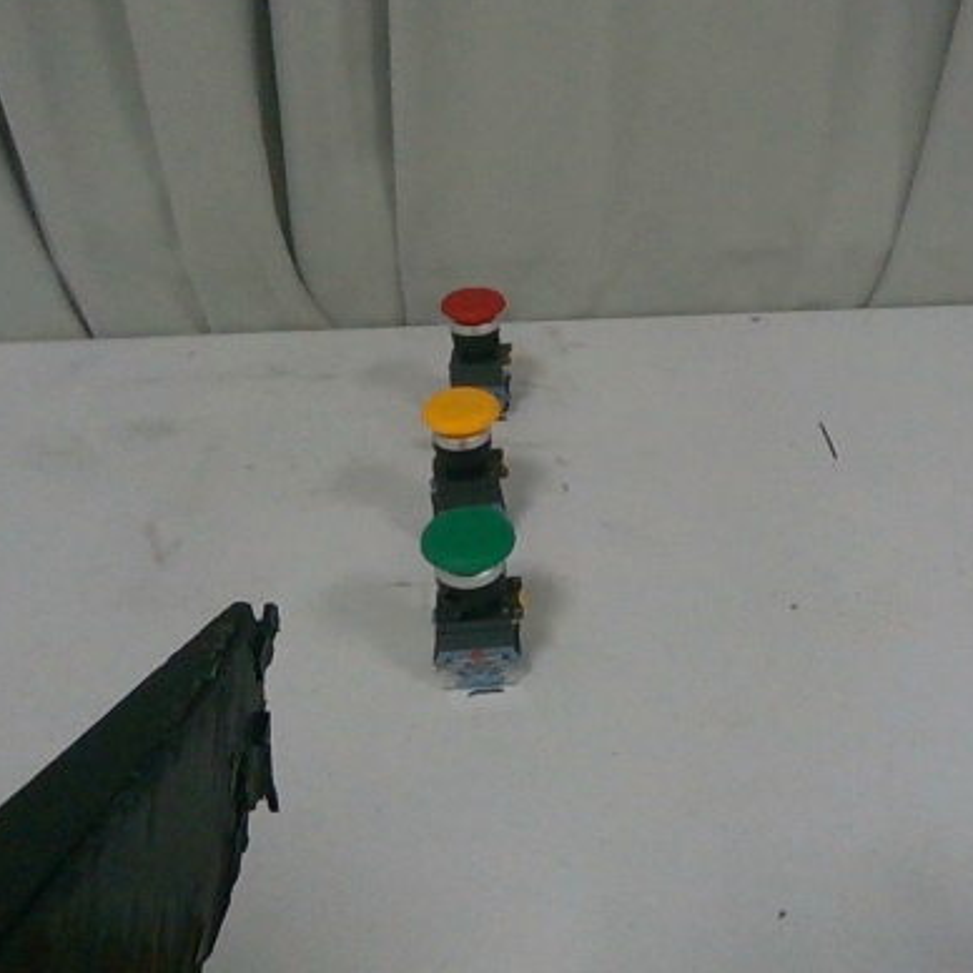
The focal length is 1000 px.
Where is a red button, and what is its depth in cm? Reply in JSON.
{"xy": [470, 307], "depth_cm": 58.5}
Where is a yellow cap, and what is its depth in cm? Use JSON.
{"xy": [460, 410], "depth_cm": 48.2}
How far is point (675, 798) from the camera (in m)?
0.38
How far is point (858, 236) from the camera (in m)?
0.68
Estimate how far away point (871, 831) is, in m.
0.37
